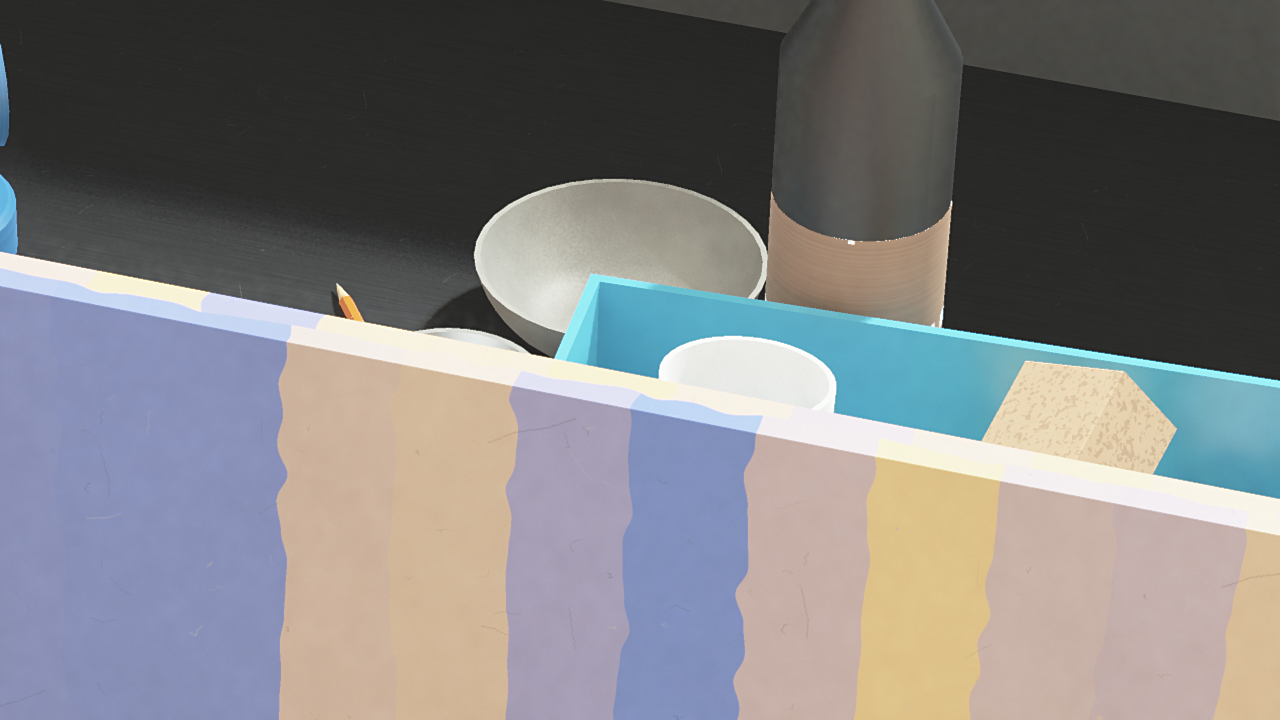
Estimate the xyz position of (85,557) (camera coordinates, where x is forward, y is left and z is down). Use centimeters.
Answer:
(190.1, 20.0, 7.1)

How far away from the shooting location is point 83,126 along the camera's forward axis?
9.443 feet

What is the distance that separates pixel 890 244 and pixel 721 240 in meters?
0.231

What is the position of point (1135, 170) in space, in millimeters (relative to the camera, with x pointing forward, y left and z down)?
(2879, -271, -104)

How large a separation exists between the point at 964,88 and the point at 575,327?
493mm

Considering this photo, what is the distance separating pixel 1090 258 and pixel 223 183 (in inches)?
18.39

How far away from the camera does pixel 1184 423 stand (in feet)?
8.277

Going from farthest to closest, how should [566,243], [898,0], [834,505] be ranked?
[566,243], [898,0], [834,505]

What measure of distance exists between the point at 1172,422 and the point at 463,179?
0.494 metres

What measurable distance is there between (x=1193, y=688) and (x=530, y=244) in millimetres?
1003

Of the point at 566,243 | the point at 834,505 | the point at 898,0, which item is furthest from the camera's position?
the point at 566,243

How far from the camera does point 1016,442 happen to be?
2.425 metres

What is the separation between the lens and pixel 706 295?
8.356ft

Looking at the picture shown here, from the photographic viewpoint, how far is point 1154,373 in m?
2.511

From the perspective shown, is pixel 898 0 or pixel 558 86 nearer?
pixel 898 0

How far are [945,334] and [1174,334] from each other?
25.8cm

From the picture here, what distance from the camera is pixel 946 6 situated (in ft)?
9.670

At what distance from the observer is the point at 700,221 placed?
9.042 feet

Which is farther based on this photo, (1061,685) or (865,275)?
(865,275)

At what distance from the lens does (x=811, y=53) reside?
2494 mm

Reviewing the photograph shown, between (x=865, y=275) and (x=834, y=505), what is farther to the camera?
(x=865, y=275)

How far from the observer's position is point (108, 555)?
189.7 centimetres

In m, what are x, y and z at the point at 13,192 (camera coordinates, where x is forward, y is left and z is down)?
(2.764, 0.329, -0.088)
